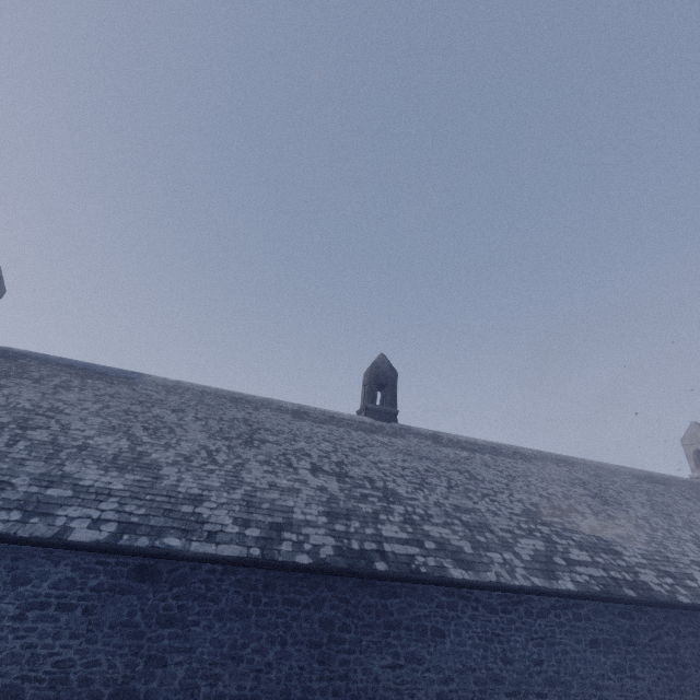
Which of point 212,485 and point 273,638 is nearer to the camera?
point 273,638

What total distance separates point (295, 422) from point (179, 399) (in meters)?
4.89

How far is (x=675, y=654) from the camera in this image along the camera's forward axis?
1006 centimetres

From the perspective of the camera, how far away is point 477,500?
43.6ft

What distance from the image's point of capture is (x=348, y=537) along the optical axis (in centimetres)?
957

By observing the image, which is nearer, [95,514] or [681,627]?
[95,514]

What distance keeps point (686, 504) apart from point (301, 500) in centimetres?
2030

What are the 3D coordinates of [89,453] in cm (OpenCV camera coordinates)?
(-743, 294, 997)

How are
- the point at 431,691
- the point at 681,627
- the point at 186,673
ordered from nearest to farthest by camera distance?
1. the point at 186,673
2. the point at 431,691
3. the point at 681,627

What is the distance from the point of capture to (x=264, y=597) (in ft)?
26.2

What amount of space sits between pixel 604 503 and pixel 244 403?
16.8 m

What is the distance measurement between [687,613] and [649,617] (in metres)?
1.60

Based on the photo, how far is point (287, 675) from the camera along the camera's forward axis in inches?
296

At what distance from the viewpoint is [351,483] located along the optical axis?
39.4ft

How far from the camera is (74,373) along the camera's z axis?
14133mm

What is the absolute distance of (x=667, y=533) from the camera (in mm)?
14516

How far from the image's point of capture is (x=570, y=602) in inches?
390

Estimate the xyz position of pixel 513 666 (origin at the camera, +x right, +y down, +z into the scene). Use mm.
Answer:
(4102, 7944, 8781)

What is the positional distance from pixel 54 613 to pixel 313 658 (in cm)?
538

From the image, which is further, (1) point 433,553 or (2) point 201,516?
(1) point 433,553

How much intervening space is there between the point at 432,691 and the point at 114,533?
26.7ft

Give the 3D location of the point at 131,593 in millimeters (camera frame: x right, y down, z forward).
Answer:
(-4620, 5152, 7410)

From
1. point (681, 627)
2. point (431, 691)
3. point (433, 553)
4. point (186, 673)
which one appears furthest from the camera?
point (681, 627)
